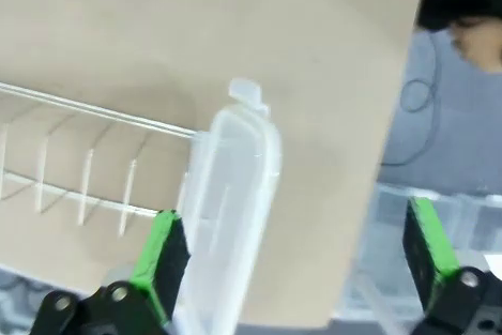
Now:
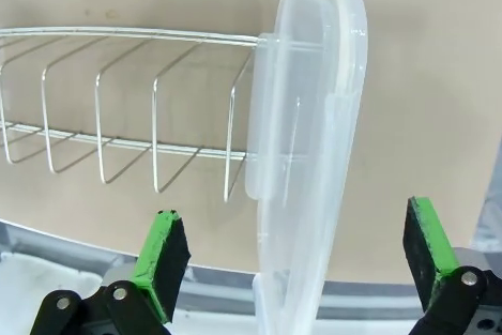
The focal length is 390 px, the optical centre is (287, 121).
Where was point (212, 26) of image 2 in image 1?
[162, 119]
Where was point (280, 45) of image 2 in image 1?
[212, 142]
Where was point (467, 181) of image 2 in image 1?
[337, 248]
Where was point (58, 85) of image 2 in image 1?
[28, 140]
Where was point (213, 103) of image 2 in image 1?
[155, 176]
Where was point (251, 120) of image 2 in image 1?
[181, 192]
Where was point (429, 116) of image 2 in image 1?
[311, 200]
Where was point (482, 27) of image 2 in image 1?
[356, 140]
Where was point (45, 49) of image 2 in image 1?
[21, 109]
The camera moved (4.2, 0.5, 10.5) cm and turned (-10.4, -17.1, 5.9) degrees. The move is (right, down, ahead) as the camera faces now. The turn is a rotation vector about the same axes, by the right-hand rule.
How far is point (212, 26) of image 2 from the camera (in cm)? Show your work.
Same point in image 1: (162, 119)
Lens distortion: small
With the camera's turn undone = (162, 119) rotated by (10.4, 17.1, -5.9) degrees = (278, 55)
Disparity in x = 278 - 212 = 66 px
Pixels from centre = 278 - 287 = -9 px
Depth = (focal length · move right - pixels from centre · move ahead) / disparity = (390 · 4.2 - (-9) · 10.5) / 66 = (1638 - (-94.5)) / 66 = 1732.5 / 66 = 26.2 cm
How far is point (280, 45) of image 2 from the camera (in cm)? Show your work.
Same point in image 1: (212, 142)
Lens distortion: small
With the camera's turn undone = (212, 142) rotated by (10.4, 17.1, -5.9) degrees = (328, 72)
Disparity in x = 328 - 280 = 48 px
Pixels from centre = 328 - 287 = 41 px
Depth = (focal length · move right - pixels from centre · move ahead) / disparity = (390 · 4.2 - 41 · 10.5) / 48 = (1638 - 430.5) / 48 = 1207.5 / 48 = 25.2 cm
